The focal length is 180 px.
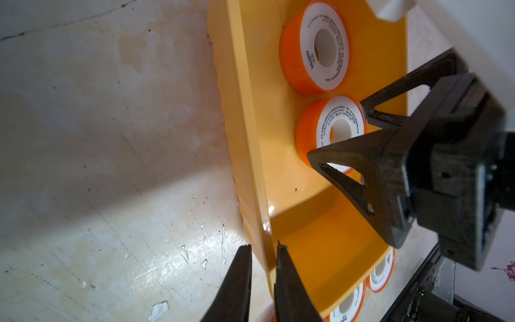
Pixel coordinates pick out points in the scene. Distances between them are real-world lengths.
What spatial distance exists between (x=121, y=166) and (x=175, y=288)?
0.092m

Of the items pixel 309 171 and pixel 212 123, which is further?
pixel 309 171

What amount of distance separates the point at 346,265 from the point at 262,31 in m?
0.196

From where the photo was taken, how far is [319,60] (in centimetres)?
17.2

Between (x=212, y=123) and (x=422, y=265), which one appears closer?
(x=212, y=123)

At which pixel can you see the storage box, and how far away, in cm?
[251,139], 8.2 cm

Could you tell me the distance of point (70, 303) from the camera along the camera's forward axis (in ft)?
0.341

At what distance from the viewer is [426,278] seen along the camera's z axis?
39.9 cm

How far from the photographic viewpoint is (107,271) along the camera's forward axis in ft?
0.365

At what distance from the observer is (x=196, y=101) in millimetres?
129

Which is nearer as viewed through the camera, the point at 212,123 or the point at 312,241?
the point at 212,123

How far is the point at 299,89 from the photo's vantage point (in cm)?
16.7

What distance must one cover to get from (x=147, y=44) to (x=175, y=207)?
0.101 meters

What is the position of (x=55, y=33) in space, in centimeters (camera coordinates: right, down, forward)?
(-10.3, -5.8, 9.1)

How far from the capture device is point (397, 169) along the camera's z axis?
7.9 centimetres

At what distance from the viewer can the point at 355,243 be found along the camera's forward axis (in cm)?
17.0

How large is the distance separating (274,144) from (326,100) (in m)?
0.060

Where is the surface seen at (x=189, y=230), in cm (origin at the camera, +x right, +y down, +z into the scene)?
(-5.3, 5.2, 13.5)
